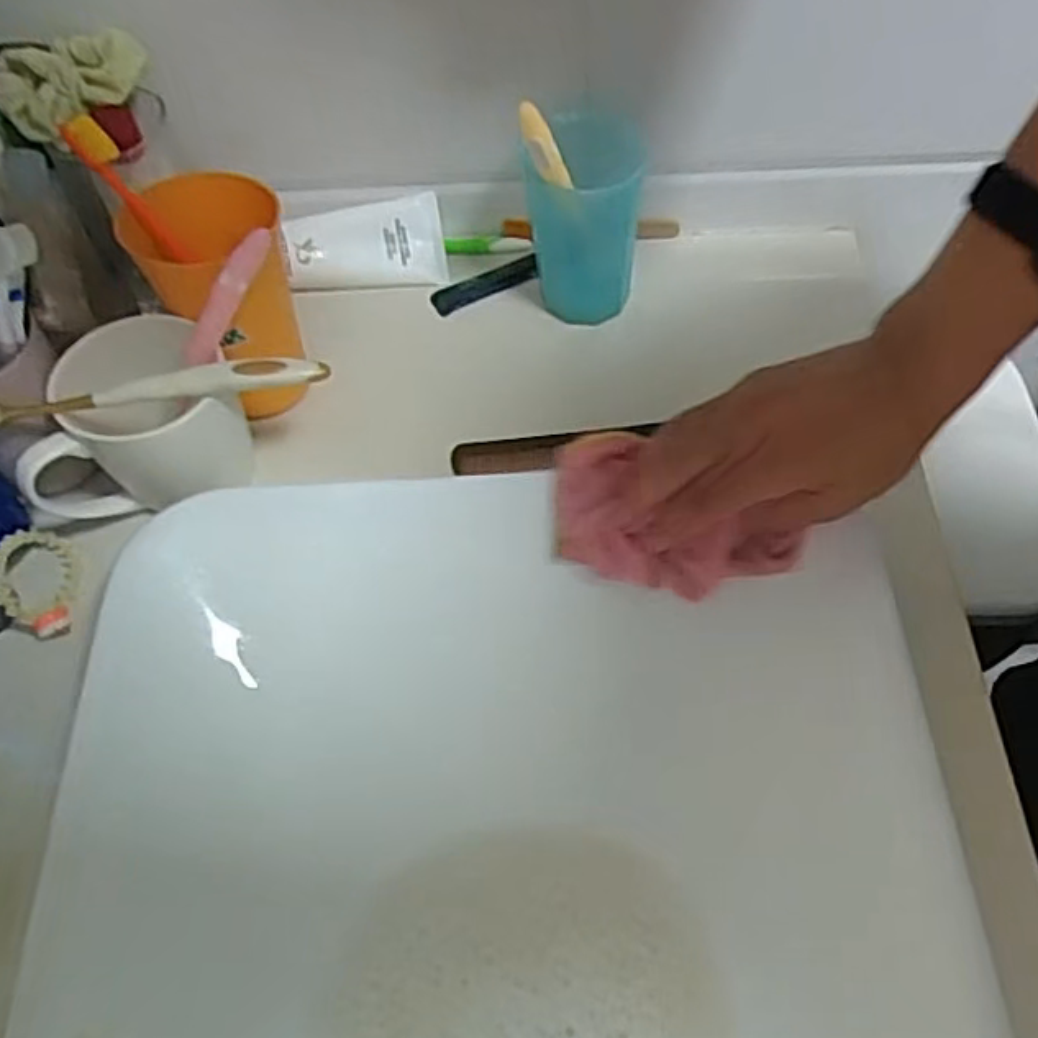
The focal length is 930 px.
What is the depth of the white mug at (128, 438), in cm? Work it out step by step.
Edge pixels: (15, 471), (253, 471)
Actual size ≈ 13.3 cm
Size in pixels = 253 - 15 = 238 px
Distance = focal length · actual size / size in pixels = 930 · 13.3 / 238 = 52.0 cm
